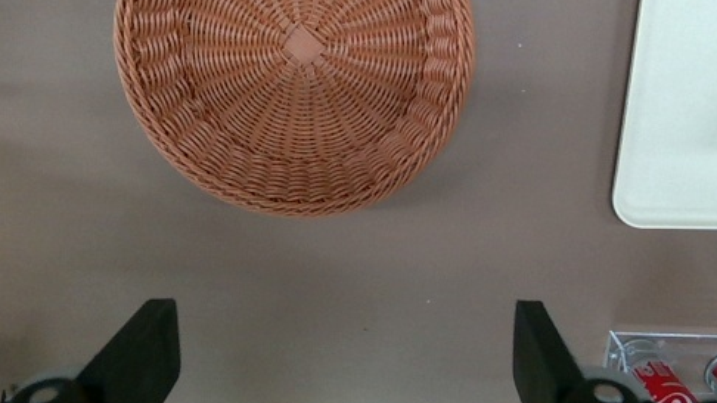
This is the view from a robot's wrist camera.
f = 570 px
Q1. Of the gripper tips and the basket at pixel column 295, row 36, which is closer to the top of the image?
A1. the basket at pixel column 295, row 36

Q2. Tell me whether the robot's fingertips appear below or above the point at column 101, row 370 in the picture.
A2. above

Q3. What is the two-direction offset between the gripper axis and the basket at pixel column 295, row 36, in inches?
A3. left by 2.8in; up by 2.9in

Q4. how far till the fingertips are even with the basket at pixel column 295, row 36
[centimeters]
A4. 35.9cm

